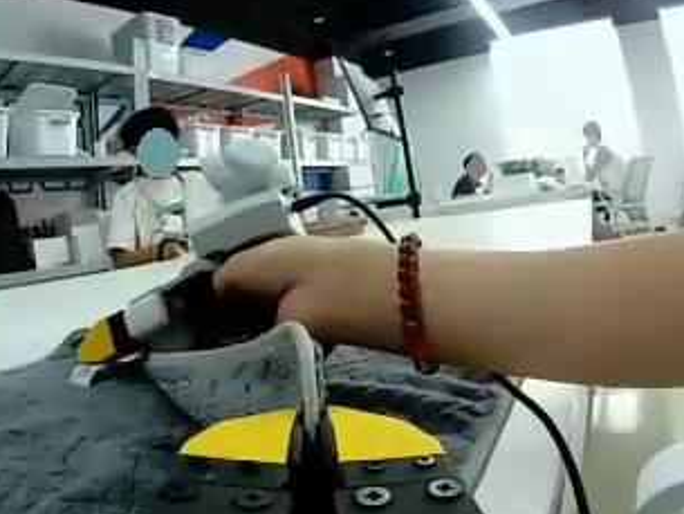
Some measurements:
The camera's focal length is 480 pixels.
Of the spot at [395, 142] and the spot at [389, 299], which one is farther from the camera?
The farther one is the spot at [395, 142].
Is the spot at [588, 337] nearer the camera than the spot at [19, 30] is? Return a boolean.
true
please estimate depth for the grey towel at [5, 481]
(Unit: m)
Roughly 0.160 m.
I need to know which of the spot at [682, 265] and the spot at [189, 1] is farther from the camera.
Probably the spot at [189, 1].
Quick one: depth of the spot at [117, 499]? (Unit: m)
Looks like 0.157 m.
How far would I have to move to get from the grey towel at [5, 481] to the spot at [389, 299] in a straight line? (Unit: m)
roughly 0.206 m
